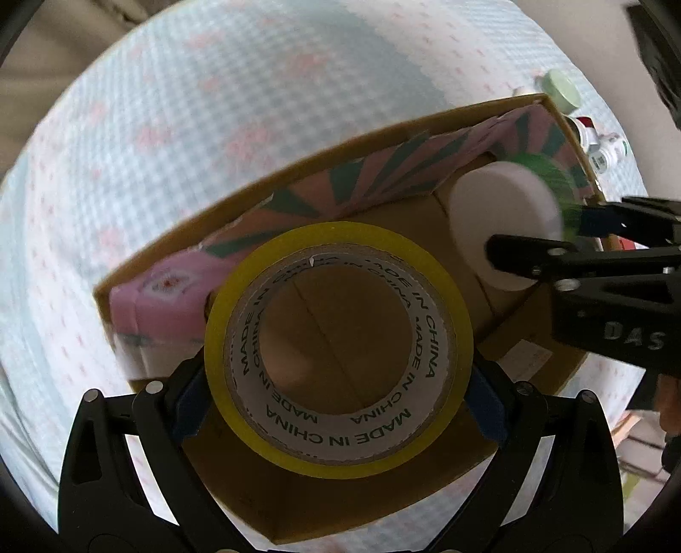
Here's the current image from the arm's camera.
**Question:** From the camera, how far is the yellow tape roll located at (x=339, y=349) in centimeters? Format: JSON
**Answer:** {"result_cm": 17.9}

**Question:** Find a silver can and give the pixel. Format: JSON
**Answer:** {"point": null}

